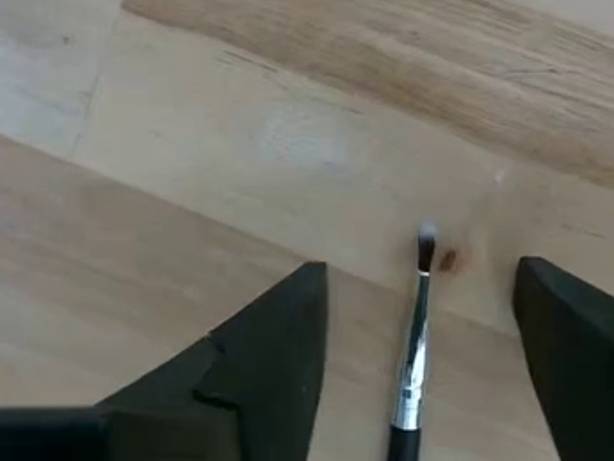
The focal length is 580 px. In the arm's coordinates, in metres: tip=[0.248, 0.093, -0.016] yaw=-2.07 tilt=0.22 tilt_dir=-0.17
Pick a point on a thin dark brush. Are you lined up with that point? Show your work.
Thin dark brush: at (412, 356)
Where the gripper would land: (435, 285)
Gap right in the image ≈ -0.004 m
Gap up in the image ≈ -0.015 m
Image right, in the arm's axes = (cos(yaw), sin(yaw)) = (cos(-2.07), sin(-2.07)) = (-0.479, -0.878)
Image up, in the arm's axes = (-sin(yaw), cos(yaw)) = (0.878, -0.479)
Move = gap right × image right + gap up × image up = -0.004 × (-0.479, -0.878) + (-0.015) × (0.878, -0.479) = (-0.011, 0.011) m
Goal = tip + move = (0.248, 0.093) + (-0.011, 0.011) = (0.237, 0.104) m
Length of the move = √((-0.011)² + 0.011²) = 0.016 m
Lined up (within 0.02 m)? 0.016 < 0.02, so yes
